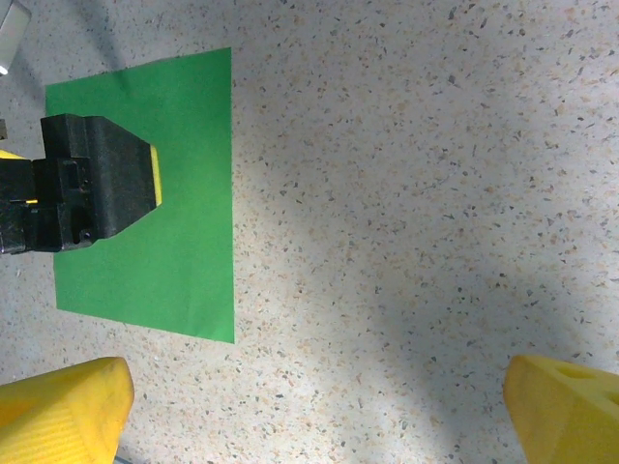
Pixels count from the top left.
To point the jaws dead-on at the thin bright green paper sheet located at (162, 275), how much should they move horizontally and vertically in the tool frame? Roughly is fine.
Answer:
You'd move 0.11 metres left and 0.08 metres down.
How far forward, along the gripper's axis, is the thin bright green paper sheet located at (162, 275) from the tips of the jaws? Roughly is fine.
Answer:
Looks like 0.17 metres.
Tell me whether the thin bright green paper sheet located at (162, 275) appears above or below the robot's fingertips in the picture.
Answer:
The thin bright green paper sheet located at (162, 275) appears above the robot's fingertips in the picture.
